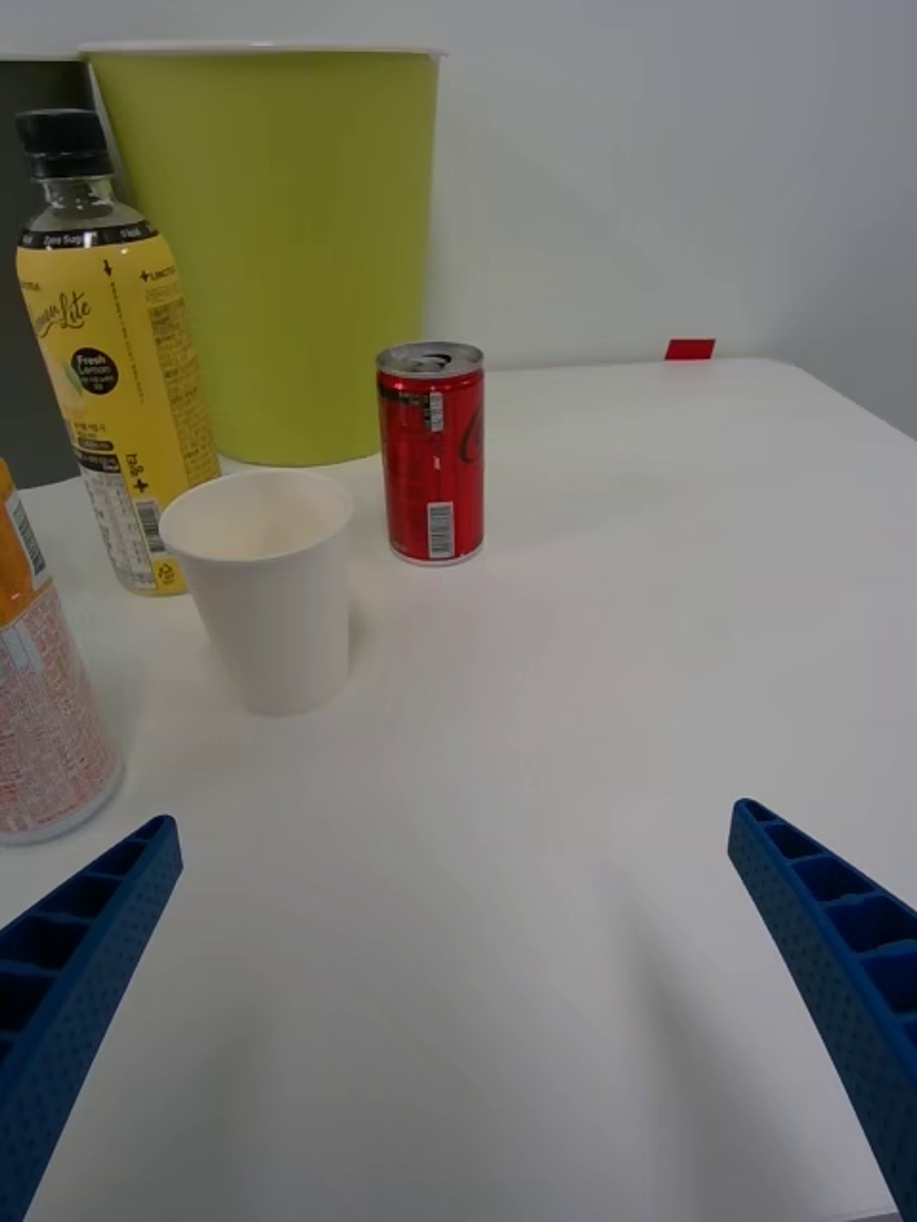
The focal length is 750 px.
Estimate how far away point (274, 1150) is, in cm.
18.2
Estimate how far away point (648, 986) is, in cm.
21.4
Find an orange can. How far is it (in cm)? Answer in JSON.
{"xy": [44, 669], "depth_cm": 22.8}
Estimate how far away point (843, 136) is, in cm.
58.6
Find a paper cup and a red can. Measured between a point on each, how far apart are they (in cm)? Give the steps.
Paper cup: pixel (266, 583), depth ≈ 26.3 cm
Red can: pixel (432, 451), depth ≈ 35.7 cm
Gap in the image plane ≈ 8.6 cm
Depth gap = 35.7 − 26.3 = 9.4 cm
Total distance = √(gap in the image plane² + depth gap²) = √(8.6² + 9.4²) = 12.7 cm
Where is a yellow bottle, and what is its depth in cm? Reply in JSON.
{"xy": [106, 361], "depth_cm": 31.0}
